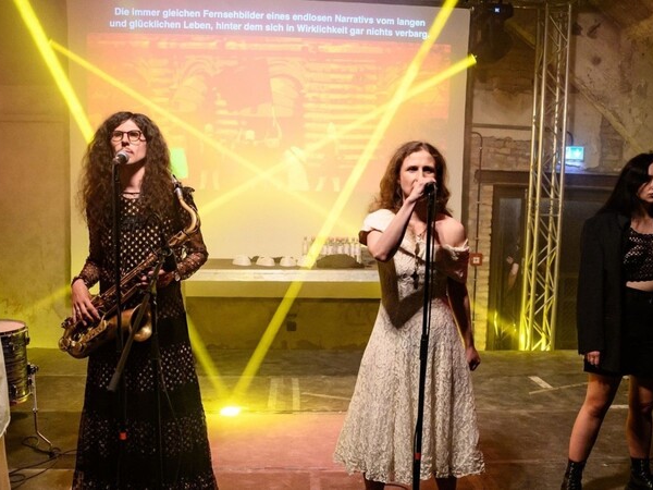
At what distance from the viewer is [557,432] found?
12.5 feet

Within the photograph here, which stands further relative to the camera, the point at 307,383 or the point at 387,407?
the point at 307,383

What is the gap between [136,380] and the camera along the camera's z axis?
2.08 metres

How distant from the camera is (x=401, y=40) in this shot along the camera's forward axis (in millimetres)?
5483

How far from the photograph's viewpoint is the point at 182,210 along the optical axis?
7.31ft

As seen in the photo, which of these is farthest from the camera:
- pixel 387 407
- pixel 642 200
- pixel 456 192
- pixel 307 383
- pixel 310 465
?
pixel 456 192

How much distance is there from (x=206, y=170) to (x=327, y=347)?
239 centimetres

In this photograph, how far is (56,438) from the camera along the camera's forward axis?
3.42 metres

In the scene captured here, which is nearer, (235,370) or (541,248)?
(235,370)

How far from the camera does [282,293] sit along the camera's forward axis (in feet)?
19.2

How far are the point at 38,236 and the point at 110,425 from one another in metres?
4.17

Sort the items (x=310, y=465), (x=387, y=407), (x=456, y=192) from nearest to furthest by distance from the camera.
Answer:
(x=387, y=407) < (x=310, y=465) < (x=456, y=192)

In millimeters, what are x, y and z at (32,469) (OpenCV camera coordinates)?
(-1738, 1327, 2997)

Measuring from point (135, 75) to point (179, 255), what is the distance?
12.3 feet

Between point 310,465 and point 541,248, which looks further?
point 541,248

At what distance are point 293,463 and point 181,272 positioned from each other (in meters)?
1.67

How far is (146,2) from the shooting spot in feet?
16.7

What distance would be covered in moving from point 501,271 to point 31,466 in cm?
510

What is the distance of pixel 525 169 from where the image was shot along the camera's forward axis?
6106mm

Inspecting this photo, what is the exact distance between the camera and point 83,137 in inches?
207

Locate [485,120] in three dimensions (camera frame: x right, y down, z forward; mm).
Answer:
(1775, -1395, 6031)

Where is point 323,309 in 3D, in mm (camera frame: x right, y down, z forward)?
(-37, 732, 5965)

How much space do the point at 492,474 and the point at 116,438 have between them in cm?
220
